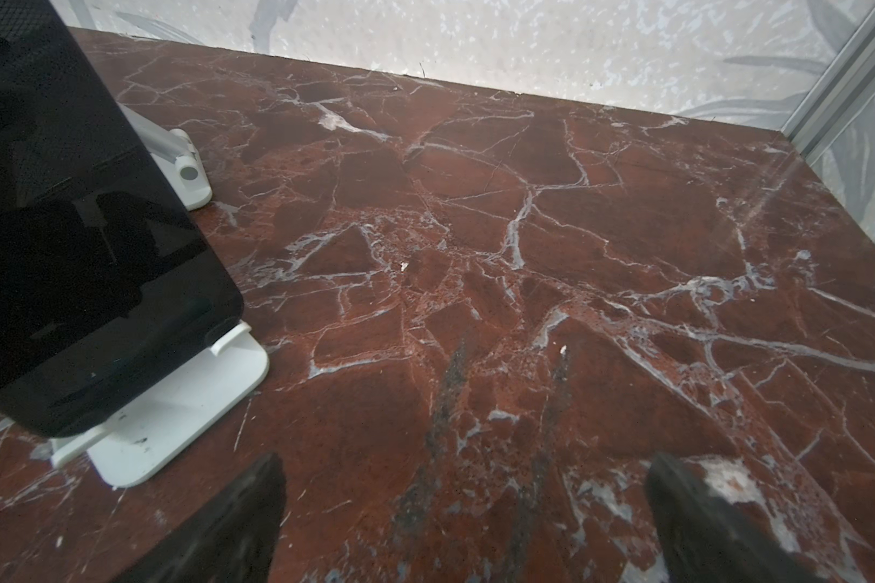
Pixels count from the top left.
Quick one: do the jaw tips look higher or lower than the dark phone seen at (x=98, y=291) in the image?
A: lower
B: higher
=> A: lower
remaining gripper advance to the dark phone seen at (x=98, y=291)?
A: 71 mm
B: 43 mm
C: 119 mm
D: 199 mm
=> B: 43 mm
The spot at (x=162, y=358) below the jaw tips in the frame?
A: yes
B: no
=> B: no
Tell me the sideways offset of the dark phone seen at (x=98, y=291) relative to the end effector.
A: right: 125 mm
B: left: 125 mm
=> B: left: 125 mm
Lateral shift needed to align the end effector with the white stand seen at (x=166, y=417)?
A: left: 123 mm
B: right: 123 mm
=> A: left: 123 mm
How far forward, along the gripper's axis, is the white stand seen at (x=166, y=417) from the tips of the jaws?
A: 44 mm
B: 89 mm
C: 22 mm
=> A: 44 mm
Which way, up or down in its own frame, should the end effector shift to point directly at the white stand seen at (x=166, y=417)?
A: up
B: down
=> B: down
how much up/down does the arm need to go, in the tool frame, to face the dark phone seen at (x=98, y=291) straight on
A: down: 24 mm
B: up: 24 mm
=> B: up: 24 mm
